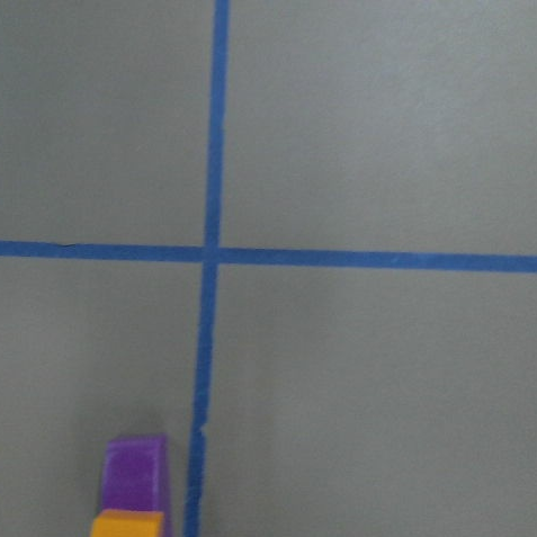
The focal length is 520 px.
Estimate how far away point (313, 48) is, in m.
0.332
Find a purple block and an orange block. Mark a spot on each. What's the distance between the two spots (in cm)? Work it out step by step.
Purple block: pixel (135, 481), depth ≈ 27.0 cm
Orange block: pixel (113, 524), depth ≈ 24.8 cm
Offset across the image ≈ 1.4 cm
Depth offset = 27.0 - 24.8 = 2.2 cm
Straight-line distance = √(offset across the image² + depth offset²) = √(1.4² + 2.2²) = 2.6 cm
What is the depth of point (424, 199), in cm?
31.0
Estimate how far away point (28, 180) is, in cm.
34.4
